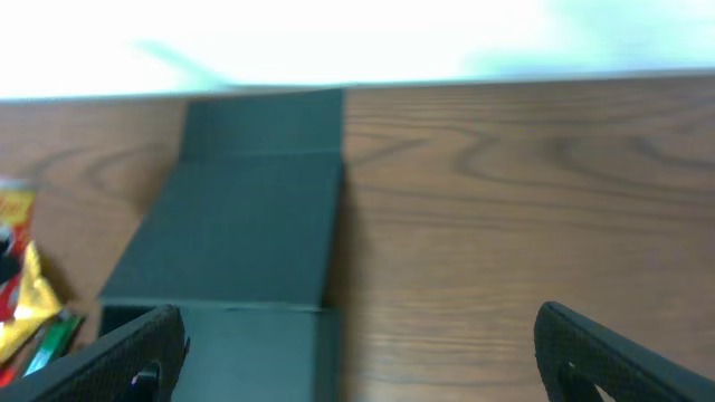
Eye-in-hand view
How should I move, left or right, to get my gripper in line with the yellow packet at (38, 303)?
left
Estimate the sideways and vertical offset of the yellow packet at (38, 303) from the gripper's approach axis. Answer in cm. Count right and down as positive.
(-33.7, 18.8)
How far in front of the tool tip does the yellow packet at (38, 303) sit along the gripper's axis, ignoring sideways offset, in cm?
22.7
